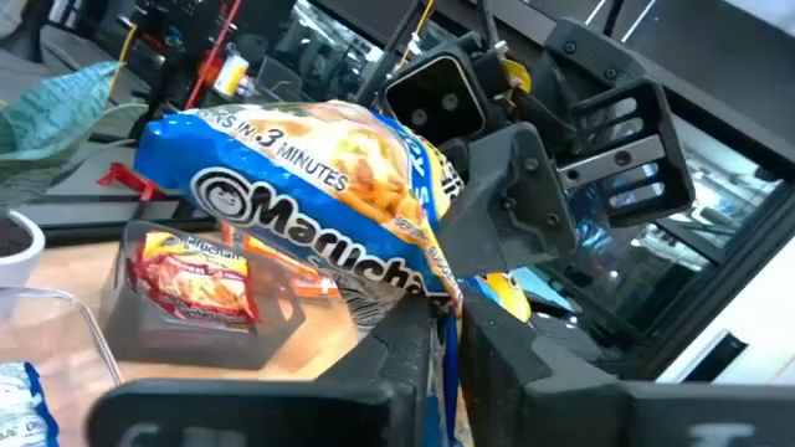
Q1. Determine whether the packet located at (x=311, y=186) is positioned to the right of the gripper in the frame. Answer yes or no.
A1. no

